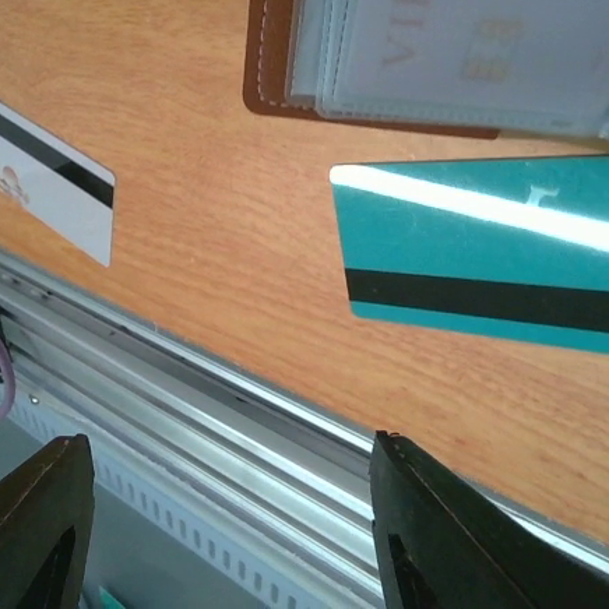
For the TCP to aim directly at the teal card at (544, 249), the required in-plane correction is 3.2 inches to the right and 0.6 inches up.
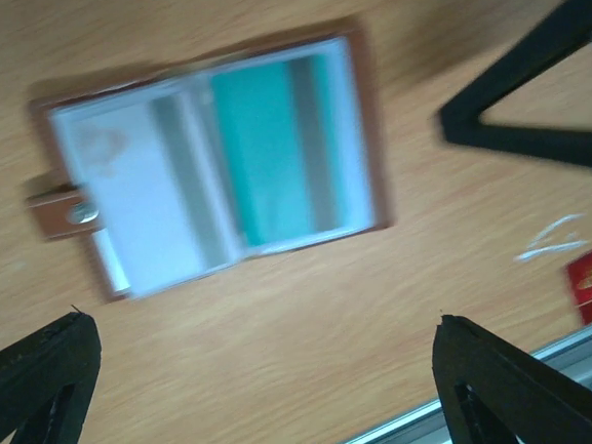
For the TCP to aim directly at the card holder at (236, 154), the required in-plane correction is 0.6 inches to the left and 0.3 inches up.
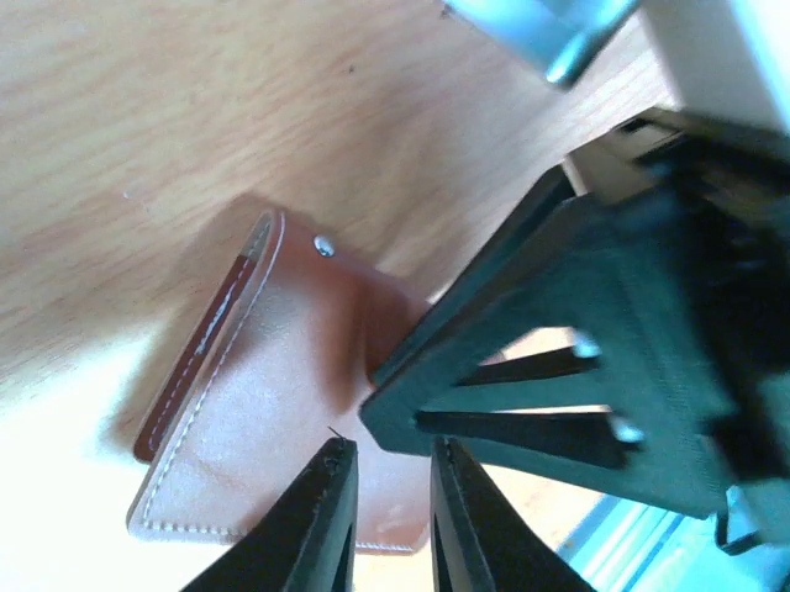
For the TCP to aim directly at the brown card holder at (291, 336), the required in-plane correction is 1.1 inches to the left and 0.2 inches up.
